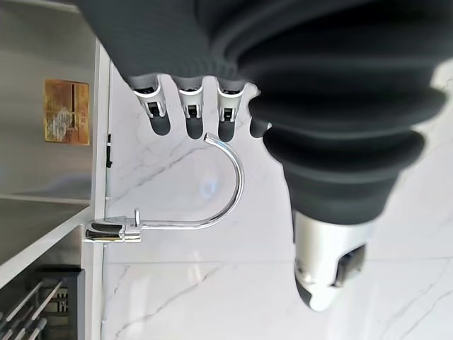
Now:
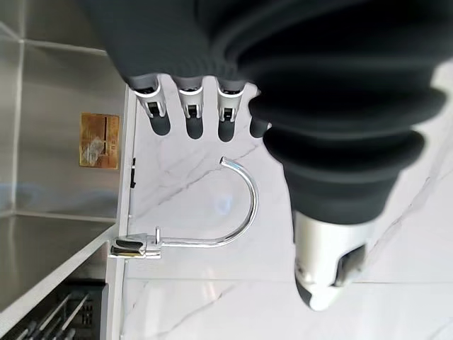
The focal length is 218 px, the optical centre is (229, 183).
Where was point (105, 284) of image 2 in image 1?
[80, 270]
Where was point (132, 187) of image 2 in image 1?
[108, 166]
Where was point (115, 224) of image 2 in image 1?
[88, 206]
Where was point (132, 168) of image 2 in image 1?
[108, 145]
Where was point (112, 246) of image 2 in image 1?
[87, 230]
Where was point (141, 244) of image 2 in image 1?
[121, 227]
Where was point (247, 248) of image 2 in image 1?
[233, 230]
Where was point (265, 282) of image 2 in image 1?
[250, 262]
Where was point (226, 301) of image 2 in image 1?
[212, 282]
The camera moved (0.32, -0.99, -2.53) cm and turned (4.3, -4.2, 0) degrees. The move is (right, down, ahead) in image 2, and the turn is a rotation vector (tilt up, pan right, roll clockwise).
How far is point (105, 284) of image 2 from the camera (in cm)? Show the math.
Same point in image 1: (80, 270)
Lens distortion: small
With the camera's turn undone = (80, 270) rotated by (-4.3, 4.2, 0) degrees = (98, 285)
Shift in x = 98 - 105 = -7 px, too small to triangulate
Depth ~ 42.4 cm
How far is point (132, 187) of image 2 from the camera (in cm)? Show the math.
Same point in image 1: (108, 166)
Lens distortion: small
With the camera's turn undone = (108, 166) rotated by (-4.3, 4.2, 0) degrees = (128, 183)
Shift in x = 128 - 132 = -4 px, too small to triangulate
Depth ~ 55.3 cm
